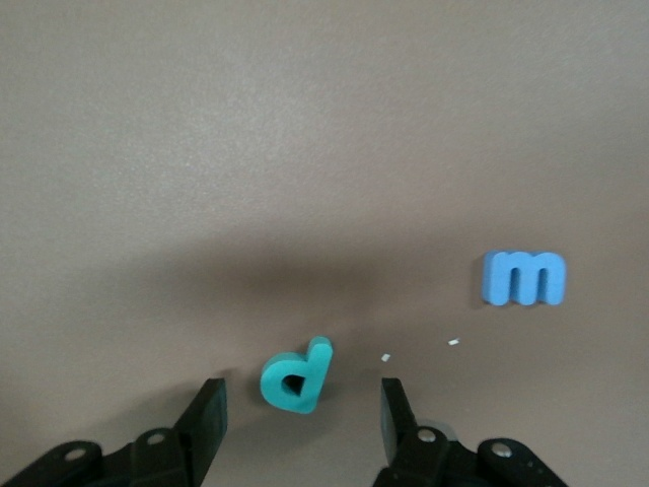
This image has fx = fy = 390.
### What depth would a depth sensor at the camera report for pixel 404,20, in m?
Approximately 0.161 m.

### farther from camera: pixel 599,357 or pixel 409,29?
Pixel 599,357.

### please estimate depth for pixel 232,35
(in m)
Approximately 0.151 m.

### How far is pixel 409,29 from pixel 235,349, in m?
Approximately 0.151 m.

